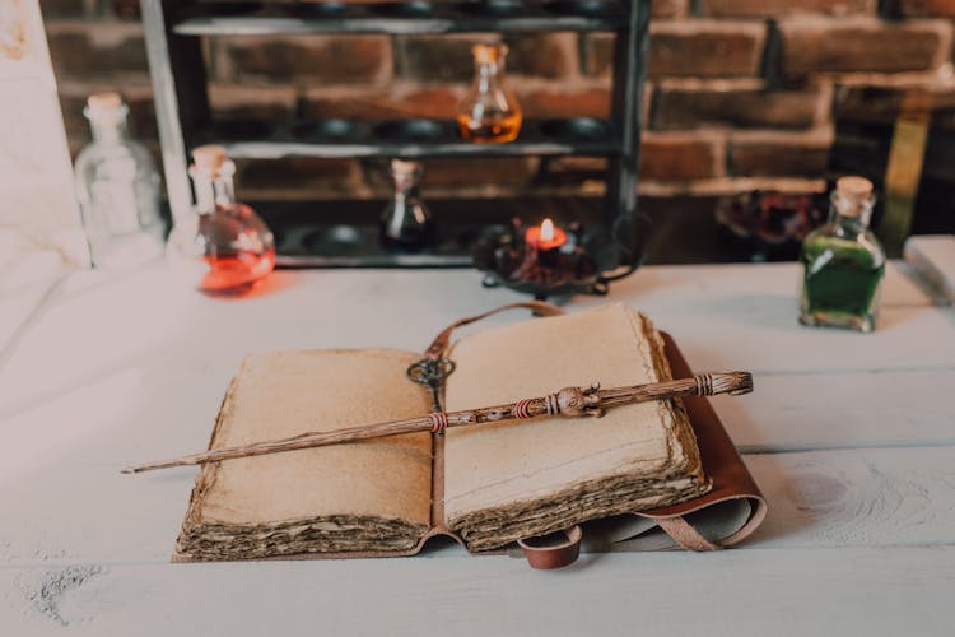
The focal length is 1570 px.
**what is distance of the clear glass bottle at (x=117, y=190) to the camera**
53.6 inches

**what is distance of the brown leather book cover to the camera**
36.6 inches

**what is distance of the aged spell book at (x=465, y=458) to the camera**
37.5 inches

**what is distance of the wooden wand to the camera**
37.9 inches

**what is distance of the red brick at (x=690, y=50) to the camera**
59.8 inches

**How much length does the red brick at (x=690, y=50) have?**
6.8 inches

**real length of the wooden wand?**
14.9 inches

